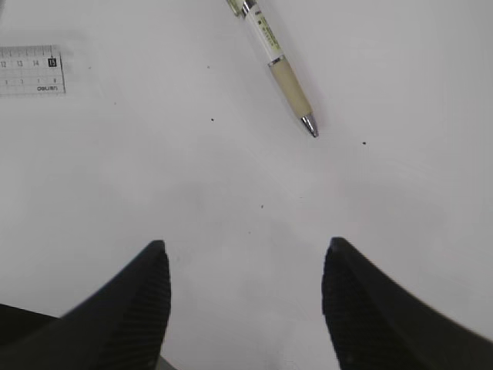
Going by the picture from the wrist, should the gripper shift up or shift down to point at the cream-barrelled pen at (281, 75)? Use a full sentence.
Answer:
To point straight at the cream-barrelled pen at (281, 75), the robot's hand shifts in its camera picture up.
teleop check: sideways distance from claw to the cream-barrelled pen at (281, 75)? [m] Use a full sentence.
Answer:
The lateral shift required before the jaws line up with the cream-barrelled pen at (281, 75) is 0.025 m to the right.
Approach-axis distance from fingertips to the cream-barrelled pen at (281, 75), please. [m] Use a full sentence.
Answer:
Along where the gripper points, the separation between its tips and the cream-barrelled pen at (281, 75) is 0.134 m.
